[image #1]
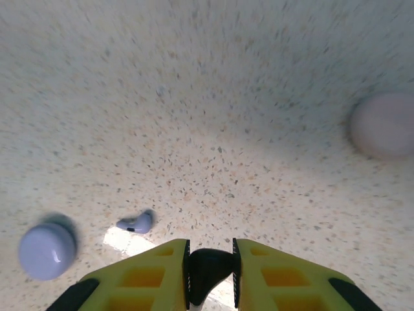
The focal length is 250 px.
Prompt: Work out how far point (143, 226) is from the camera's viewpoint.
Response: Around 21.0cm.

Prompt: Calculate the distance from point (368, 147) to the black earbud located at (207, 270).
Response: Around 15.1cm.

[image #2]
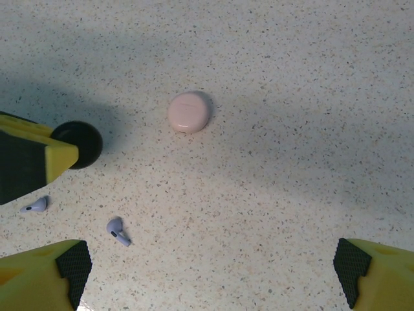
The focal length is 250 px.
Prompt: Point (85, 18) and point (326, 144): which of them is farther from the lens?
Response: Point (85, 18).

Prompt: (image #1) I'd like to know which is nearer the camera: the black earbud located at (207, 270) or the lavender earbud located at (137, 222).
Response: The black earbud.

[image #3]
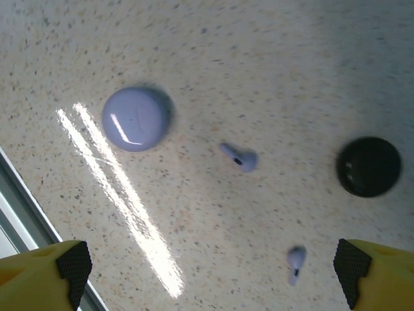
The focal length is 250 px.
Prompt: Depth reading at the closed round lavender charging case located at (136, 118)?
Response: Around 18.8cm.

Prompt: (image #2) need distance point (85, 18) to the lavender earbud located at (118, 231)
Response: Around 30.9cm.

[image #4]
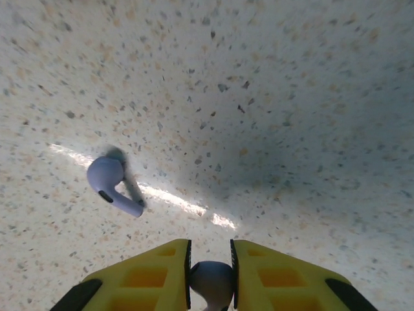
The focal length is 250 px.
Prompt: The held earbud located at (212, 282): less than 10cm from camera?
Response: Yes.

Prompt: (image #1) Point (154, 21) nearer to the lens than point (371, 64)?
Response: No.

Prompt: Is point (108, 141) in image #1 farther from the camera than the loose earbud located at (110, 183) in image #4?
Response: Yes.

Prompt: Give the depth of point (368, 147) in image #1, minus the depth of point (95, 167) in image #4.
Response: 6.6cm.

